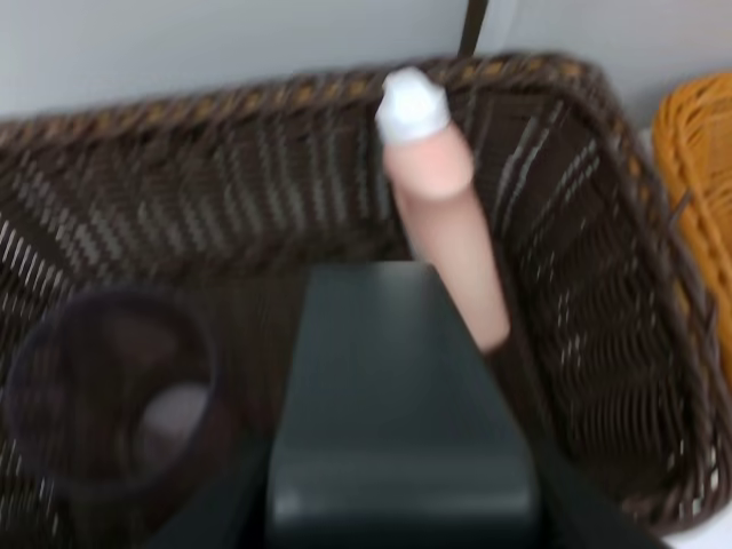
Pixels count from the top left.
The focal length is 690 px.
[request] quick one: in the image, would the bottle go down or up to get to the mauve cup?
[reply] down
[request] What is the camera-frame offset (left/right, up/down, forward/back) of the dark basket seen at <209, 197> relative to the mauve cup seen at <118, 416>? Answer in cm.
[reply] 3.8 cm to the right, 10.8 cm up, 2.4 cm forward
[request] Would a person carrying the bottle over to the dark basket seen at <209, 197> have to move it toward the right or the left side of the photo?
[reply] left
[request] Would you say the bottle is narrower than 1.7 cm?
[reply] no
